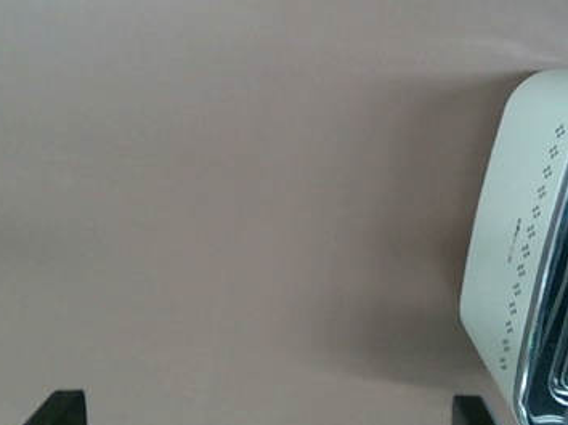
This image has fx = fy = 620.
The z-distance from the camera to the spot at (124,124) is 53.0 cm.
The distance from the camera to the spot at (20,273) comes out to 56.6 cm.
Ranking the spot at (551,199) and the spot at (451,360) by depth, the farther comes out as the spot at (451,360).
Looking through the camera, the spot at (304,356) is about 57.3 cm away.
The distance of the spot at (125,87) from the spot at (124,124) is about 3.1 cm.
